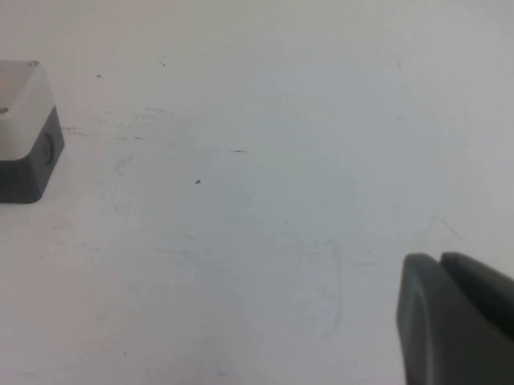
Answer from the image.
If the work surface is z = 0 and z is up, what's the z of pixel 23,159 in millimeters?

~35 millimetres.

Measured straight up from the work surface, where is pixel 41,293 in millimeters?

~0 millimetres.

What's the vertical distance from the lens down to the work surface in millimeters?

~219 millimetres.

